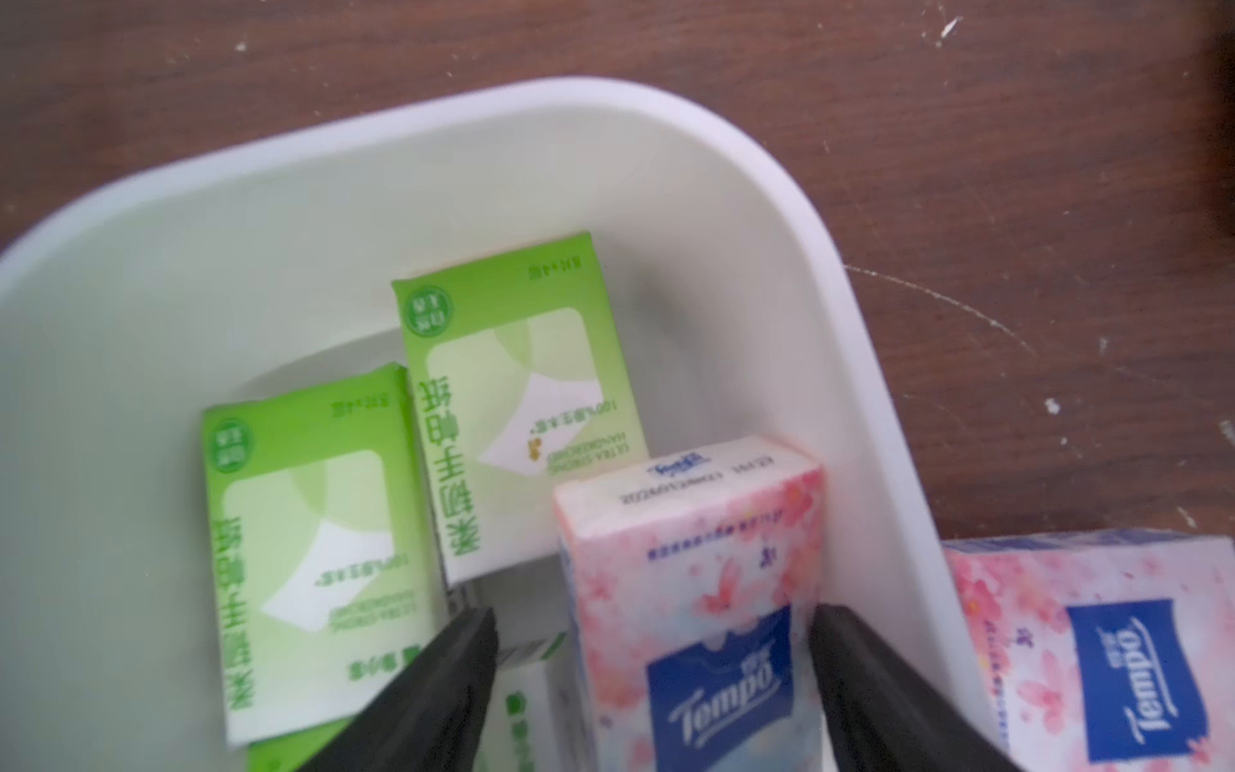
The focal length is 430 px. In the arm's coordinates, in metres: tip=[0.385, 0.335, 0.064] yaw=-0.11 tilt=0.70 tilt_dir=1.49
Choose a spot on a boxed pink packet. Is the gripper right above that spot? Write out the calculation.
Boxed pink packet: at (702, 575)
Going straight down, the gripper lands at: (650, 638)
Offset right in the picture ≈ 0.010 m
Offset up in the picture ≈ 0.014 m
Picture right, in the arm's axes = (cos(yaw), sin(yaw)) = (cos(-0.11), sin(-0.11)) = (0.994, -0.110)
Picture up, in the arm's axes = (-sin(yaw), cos(yaw)) = (0.110, 0.994)
Move = offset right × picture right + offset up × picture up = 0.010 × (0.994, -0.110) + 0.014 × (0.110, 0.994) = (0.011, 0.013) m
Goal = tip + move = (0.385, 0.335) + (0.011, 0.013) = (0.396, 0.348) m
Length of the move = √(0.011² + 0.013²) = 0.017 m
Lined up (within 0.02 m)? 0.017 < 0.02, so yes
